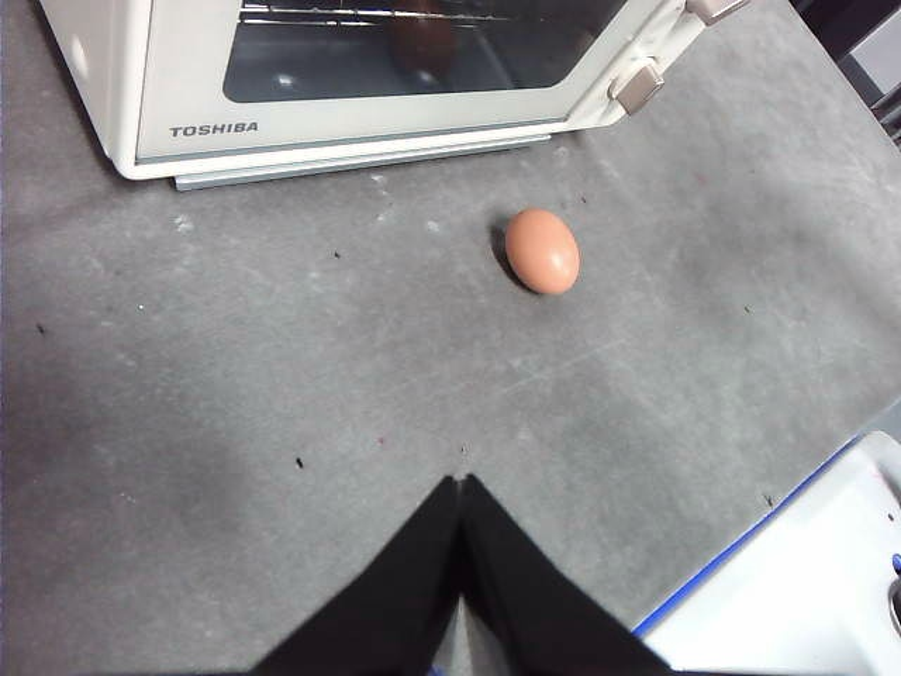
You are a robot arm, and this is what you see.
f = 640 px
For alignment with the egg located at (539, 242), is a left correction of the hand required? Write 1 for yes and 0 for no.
0

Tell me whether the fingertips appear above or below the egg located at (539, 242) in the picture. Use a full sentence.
The fingertips appear below the egg located at (539, 242) in the picture.

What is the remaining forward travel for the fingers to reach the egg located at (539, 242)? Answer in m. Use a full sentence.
In the pointing direction, the distance still to close between the jaws and the egg located at (539, 242) is 0.289 m.

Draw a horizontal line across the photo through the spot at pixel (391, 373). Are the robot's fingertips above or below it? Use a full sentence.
In the photo, the robot's fingertips are below the spot at pixel (391, 373).

